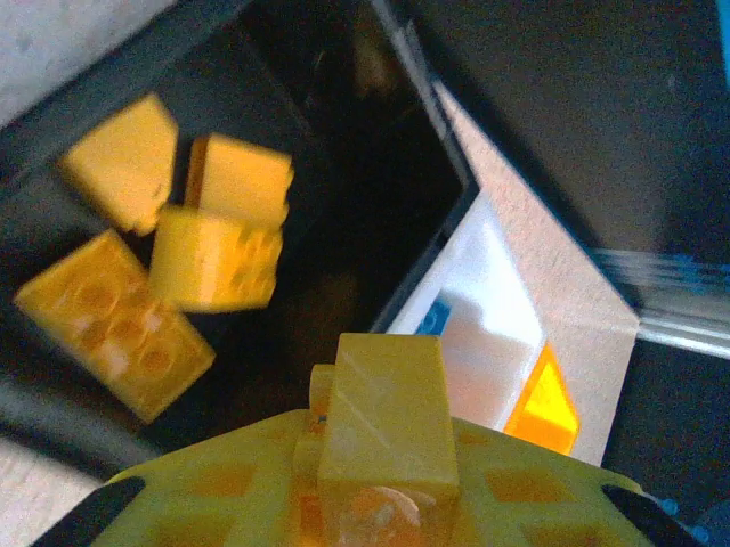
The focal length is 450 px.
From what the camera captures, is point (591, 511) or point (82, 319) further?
point (82, 319)

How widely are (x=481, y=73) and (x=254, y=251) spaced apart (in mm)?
197

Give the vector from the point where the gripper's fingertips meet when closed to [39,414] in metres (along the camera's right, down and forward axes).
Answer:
(-0.092, 0.005, 0.029)

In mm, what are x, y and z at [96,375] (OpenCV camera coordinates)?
(-91, 35, 149)

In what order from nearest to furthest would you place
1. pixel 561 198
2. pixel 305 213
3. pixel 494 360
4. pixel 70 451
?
pixel 70 451 → pixel 305 213 → pixel 494 360 → pixel 561 198

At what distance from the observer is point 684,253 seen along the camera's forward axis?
43.8 cm

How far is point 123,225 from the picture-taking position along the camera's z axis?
0.142 metres

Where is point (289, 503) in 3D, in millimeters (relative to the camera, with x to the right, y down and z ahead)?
(-11, 33, 63)

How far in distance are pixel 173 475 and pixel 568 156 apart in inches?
13.78

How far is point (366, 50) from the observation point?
0.158 m

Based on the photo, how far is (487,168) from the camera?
33.6 centimetres

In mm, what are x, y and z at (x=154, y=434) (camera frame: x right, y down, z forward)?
(-73, 56, 152)

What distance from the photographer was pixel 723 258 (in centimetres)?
41.9

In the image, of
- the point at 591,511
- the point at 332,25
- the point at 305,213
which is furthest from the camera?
the point at 305,213

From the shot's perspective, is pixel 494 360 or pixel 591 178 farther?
pixel 591 178

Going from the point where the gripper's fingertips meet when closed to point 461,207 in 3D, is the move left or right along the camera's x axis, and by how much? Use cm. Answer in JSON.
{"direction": "right", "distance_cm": 4.0}

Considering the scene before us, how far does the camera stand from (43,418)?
123mm

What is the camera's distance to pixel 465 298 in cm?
26.2

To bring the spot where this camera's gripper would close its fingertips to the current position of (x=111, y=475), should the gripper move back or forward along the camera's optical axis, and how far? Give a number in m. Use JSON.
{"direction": "forward", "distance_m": 0.044}

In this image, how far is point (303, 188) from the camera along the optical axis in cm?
22.1

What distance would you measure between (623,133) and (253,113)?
0.781 ft

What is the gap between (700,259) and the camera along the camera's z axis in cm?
43.7

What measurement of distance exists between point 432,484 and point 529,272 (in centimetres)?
38.0

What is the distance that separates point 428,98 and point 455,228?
0.175ft

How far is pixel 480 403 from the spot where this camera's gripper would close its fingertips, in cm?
17.2

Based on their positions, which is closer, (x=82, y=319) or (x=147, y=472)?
(x=147, y=472)

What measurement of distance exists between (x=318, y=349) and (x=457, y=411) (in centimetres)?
11.9
